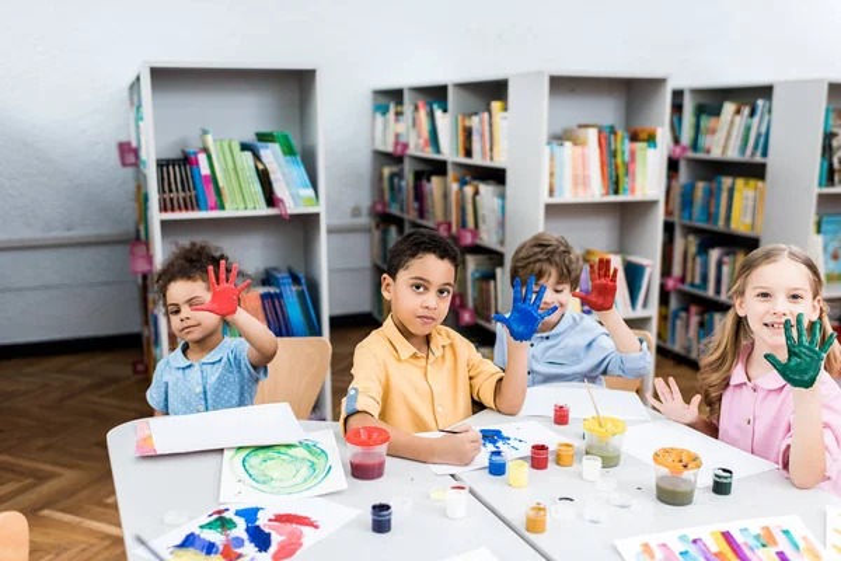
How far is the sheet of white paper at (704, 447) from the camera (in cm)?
172.1
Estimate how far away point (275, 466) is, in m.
1.549
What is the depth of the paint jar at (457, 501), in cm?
137.0
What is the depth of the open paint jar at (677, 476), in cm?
145.0
